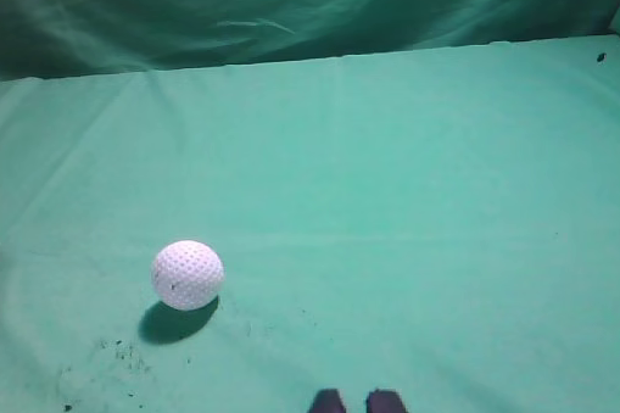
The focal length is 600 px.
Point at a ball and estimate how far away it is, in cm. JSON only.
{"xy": [189, 273], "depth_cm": 32.2}
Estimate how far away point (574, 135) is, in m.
0.478
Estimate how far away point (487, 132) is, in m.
0.496
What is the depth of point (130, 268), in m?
0.384
